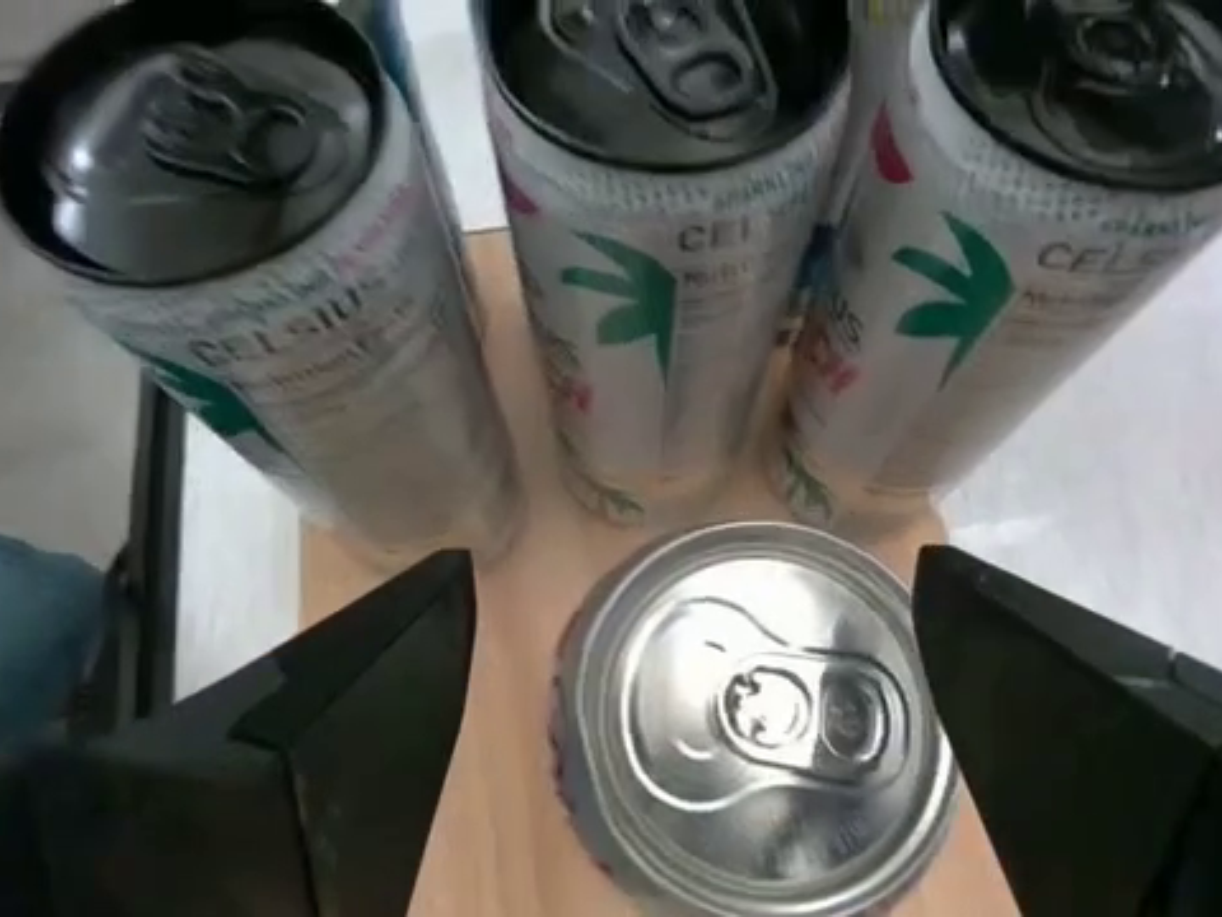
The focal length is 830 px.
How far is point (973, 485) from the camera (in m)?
0.304
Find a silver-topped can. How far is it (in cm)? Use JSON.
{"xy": [1090, 123], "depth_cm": 11.5}
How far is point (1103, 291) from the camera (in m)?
0.127
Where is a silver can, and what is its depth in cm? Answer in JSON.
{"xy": [212, 189], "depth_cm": 11.2}
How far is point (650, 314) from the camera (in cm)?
13.9
